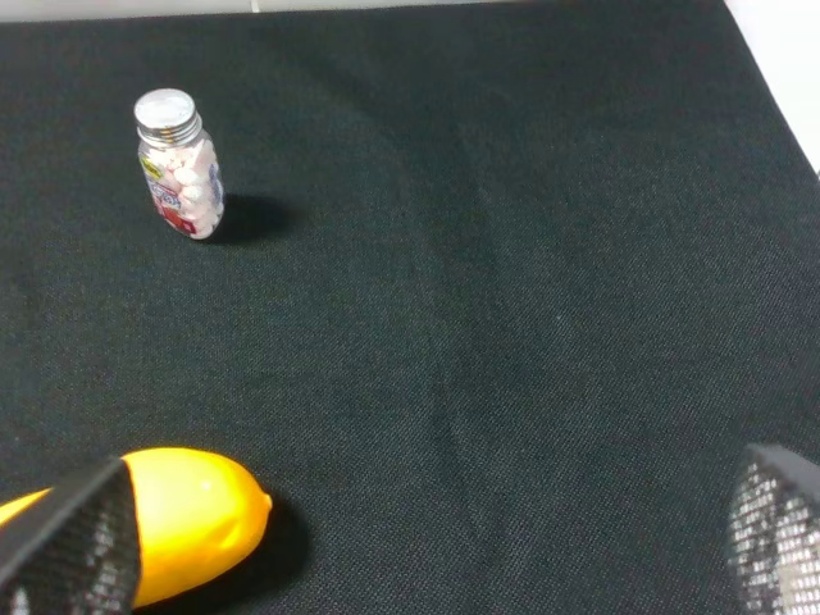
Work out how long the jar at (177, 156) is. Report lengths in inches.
approx. 3.4 inches
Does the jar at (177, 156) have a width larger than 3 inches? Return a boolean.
false
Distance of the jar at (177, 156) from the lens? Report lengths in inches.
approx. 16.7 inches
